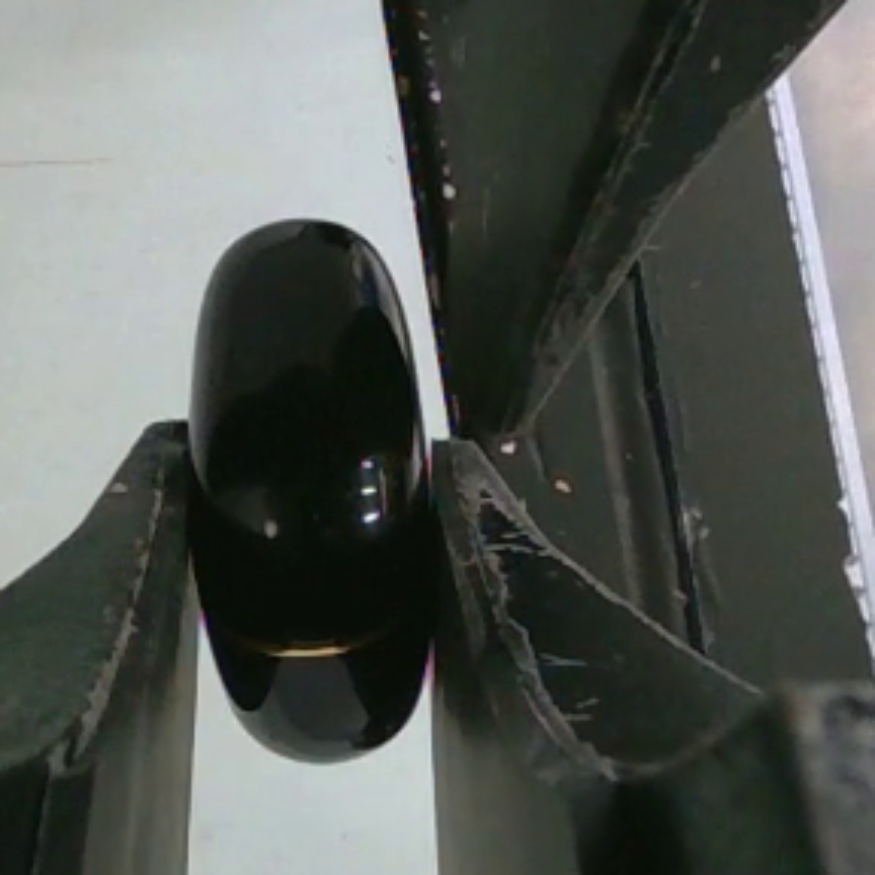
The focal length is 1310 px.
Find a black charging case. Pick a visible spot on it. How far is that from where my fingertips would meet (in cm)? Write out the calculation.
Where the fingertips would meet: pixel (329, 467), depth ≈ 14.9 cm
Black charging case: pixel (305, 366), depth ≈ 12.5 cm
Forward = object depth - fingertip depth = 12.5 - 14.9 = -2.4 cm
Right of the fingertips ≈ -0.2 cm
Down from the fingertips ≈ -1.3 cm
Distance = √(forward² + right² + down²) = √((-2.4)² + (-0.2)² + (-1.3)²) = 2.7 cm
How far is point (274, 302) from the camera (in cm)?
13.1
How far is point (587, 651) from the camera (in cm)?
8.7
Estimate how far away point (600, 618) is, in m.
0.093
